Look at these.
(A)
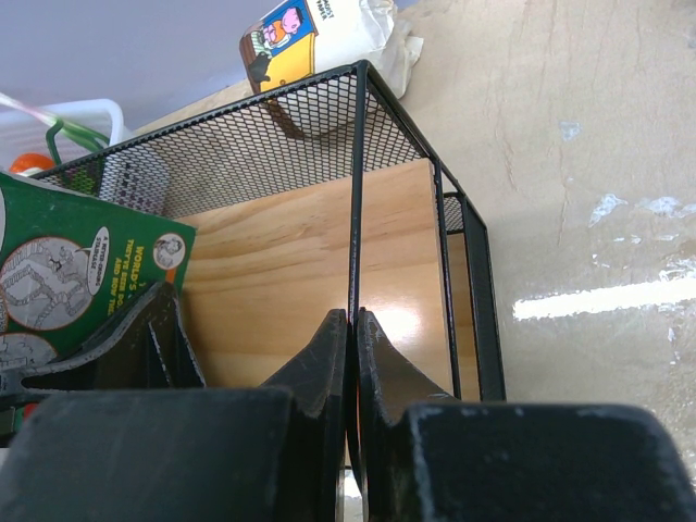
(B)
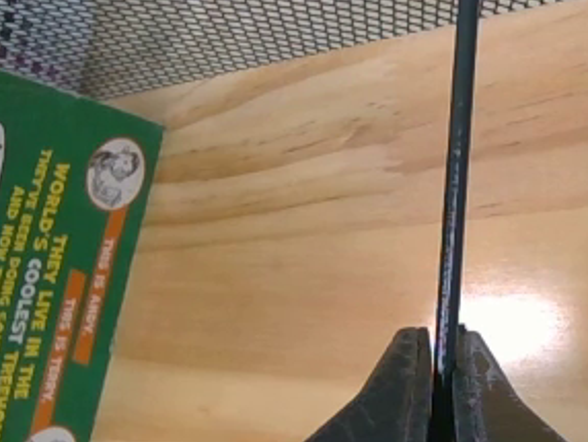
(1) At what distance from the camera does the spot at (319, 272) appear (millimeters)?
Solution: 233
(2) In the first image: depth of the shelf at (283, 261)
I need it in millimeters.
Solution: 247
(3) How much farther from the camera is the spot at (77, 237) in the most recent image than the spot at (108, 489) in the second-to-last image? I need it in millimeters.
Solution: 222
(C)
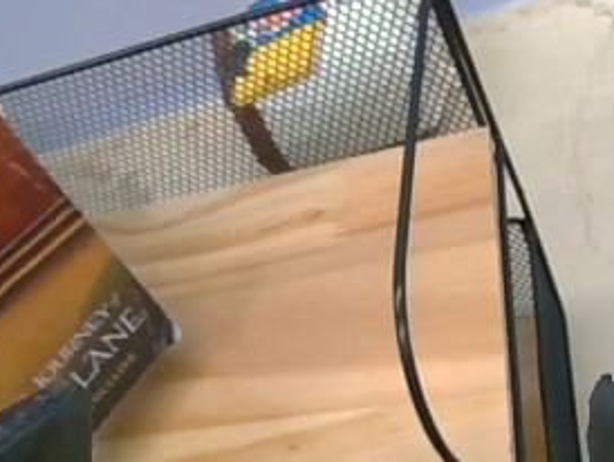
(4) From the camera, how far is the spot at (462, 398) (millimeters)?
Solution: 289
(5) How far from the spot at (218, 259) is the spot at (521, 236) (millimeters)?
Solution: 140
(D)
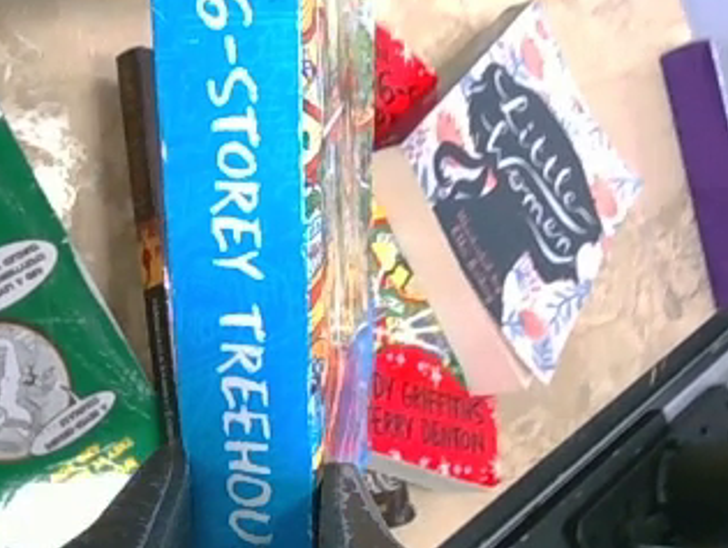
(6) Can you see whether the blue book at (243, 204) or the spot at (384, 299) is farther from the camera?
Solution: spot at (384, 299)
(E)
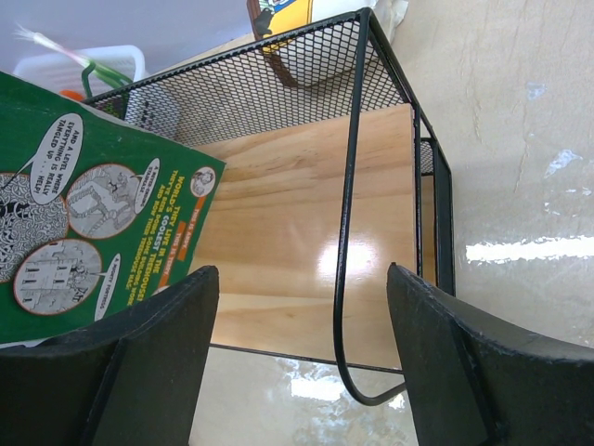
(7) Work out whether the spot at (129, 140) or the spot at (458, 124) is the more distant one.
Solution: spot at (458, 124)
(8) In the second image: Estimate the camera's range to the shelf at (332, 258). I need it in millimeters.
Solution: 231
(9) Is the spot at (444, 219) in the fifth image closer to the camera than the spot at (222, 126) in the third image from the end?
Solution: Yep
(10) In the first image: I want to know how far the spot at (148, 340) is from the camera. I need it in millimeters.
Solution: 224
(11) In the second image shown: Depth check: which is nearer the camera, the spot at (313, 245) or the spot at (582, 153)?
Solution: spot at (582, 153)
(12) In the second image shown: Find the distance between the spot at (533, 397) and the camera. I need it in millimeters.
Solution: 190
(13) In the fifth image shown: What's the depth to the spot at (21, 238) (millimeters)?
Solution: 175
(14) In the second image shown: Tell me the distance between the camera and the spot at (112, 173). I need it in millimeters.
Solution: 256
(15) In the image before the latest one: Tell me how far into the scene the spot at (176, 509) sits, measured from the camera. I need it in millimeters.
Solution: 113
